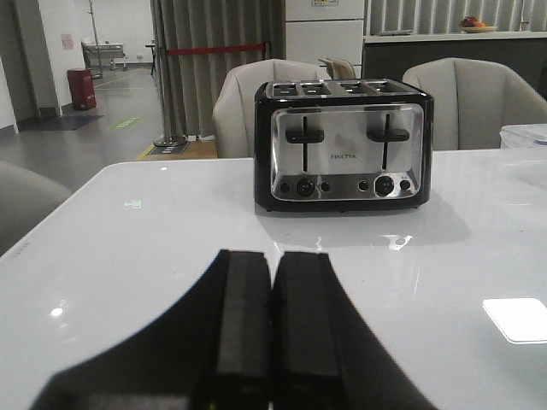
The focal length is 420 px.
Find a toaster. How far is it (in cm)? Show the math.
Position in the image: (344, 145)
Endpoints: (255, 145), (431, 145)
Size in pixels = 431 − 255 = 176 px
Real size ≈ 25.2 cm
Depth = focal length × real size ÷ size in pixels = 420 × 25.2 ÷ 176 = 60.1 cm
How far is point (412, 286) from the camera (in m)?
0.455
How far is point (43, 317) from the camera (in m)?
0.425
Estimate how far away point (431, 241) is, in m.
0.554
